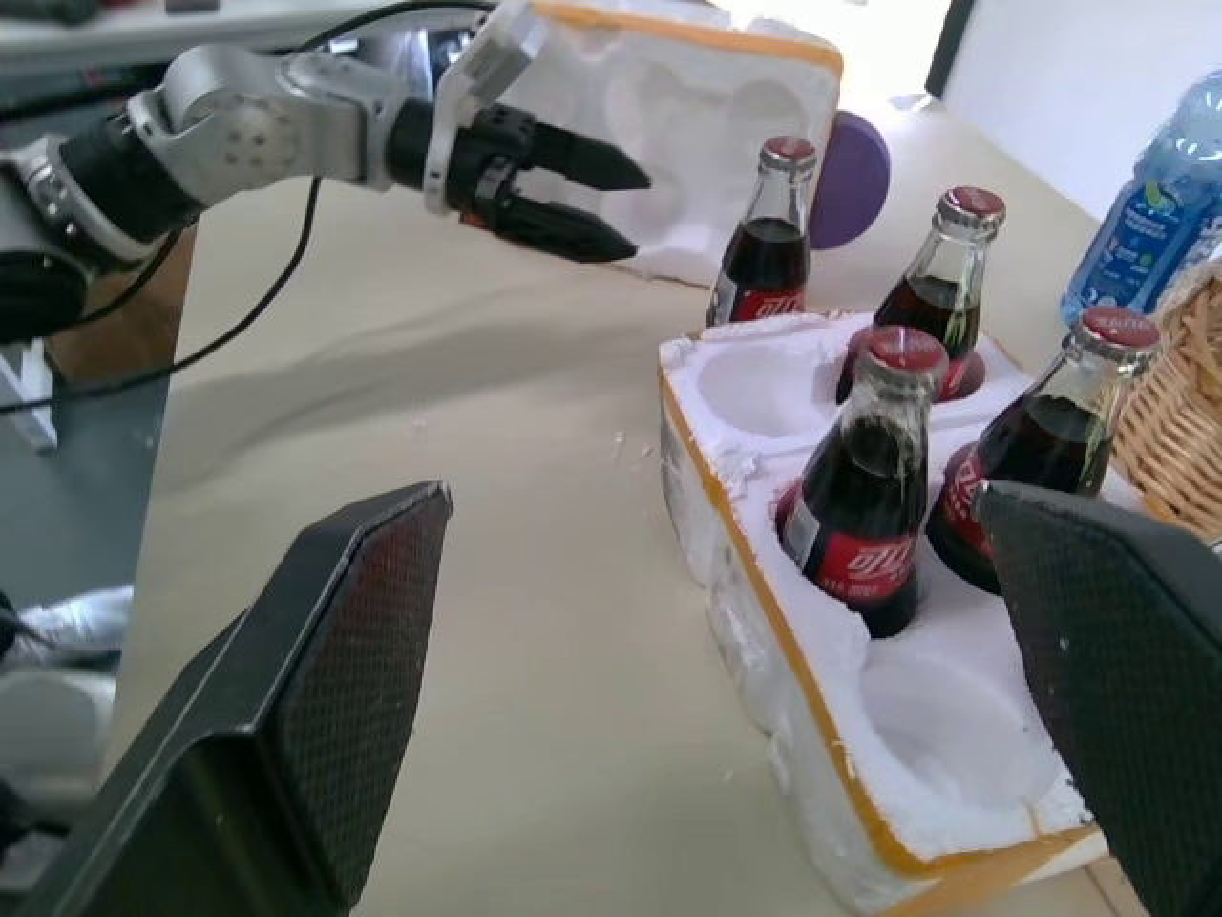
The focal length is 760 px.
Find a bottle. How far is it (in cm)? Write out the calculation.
Location: (1051, 440)
Edges: (946, 560), (1156, 331)
Span in pixels = sqrt((1156 - 946)^2 + (560 - 331)^2) = 311 px
True span: about 11.6 cm
Distance = focal length * true span / span in pixels = 760 * 11.6 / 311 = 28.3 cm
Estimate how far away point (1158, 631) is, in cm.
6.6
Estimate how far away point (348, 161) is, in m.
0.387
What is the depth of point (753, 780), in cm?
32.8
